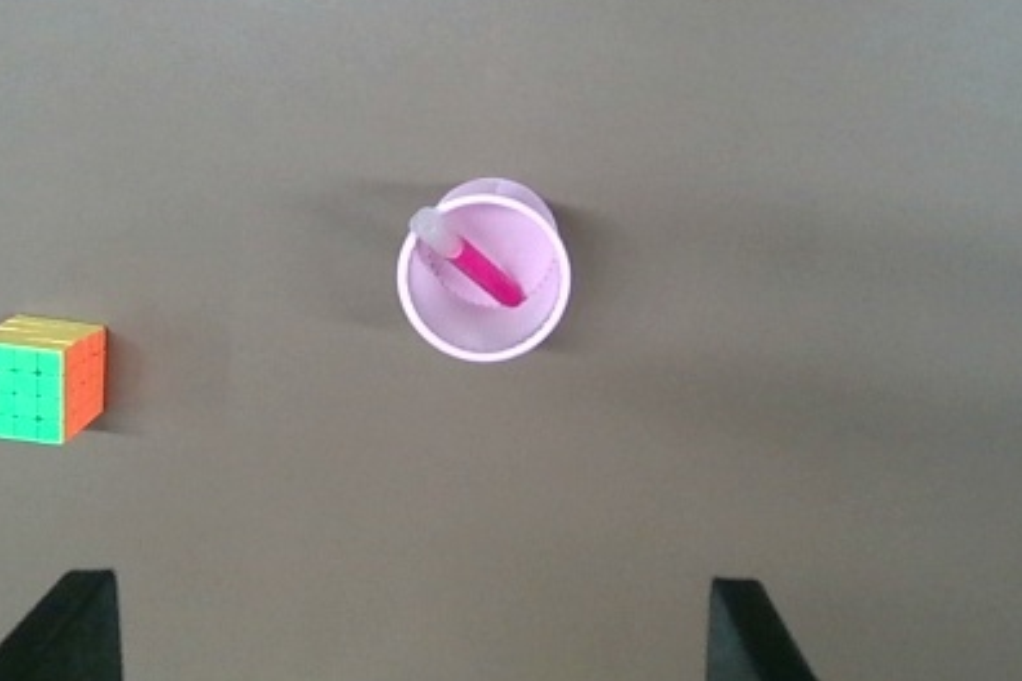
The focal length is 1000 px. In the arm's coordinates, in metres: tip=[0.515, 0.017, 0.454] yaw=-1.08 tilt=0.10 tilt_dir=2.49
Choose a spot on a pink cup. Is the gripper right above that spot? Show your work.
Pink cup: at (445, 326)
Going straight down, the gripper lands at: (525, 269)
Gap right in the picture ≈ -0.042 m
Gap up in the picture ≈ -0.024 m
Picture right, in the arm's axes = (cos(yaw), sin(yaw)) = (cos(-1.08), sin(-1.08)) = (0.471, -0.882)
Picture up, in the arm's axes = (-sin(yaw), cos(yaw)) = (0.882, 0.471)
Move = gap right × picture right + gap up × picture up = -0.042 × (0.471, -0.882) + (-0.024) × (0.882, 0.471) = (-0.041, 0.026) m
New position = tip + move = (0.515, 0.017) + (-0.041, 0.026) = (0.474, 0.043) m
Distance to move = √((-0.041)² + 0.026²) = 0.049 m
Lined up (within 0.02 m)? 0.049 ≥ 0.02, so no
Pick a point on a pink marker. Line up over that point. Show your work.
Pink marker: at (432, 230)
Going straight down, the gripper lands at: (525, 269)
Gap right in the picture ≈ -0.043 m
Gap up in the picture ≈ 0.033 m
Picture right, in the arm's axes = (cos(yaw), sin(yaw)) = (cos(-1.08), sin(-1.08)) = (0.471, -0.882)
Picture up, in the arm's axes = (-sin(yaw), cos(yaw)) = (0.882, 0.471)
Move = gap right × picture right + gap up × picture up = -0.043 × (0.471, -0.882) + 0.033 × (0.882, 0.471) = (0.009, 0.053) m
New position = tip + move = (0.515, 0.017) + (0.009, 0.053) = (0.524, 0.070) m
Distance to move = √(0.009² + 0.053²) = 0.054 m
Already lined up (within 0.02 m)? 0.054 ≥ 0.02, so no
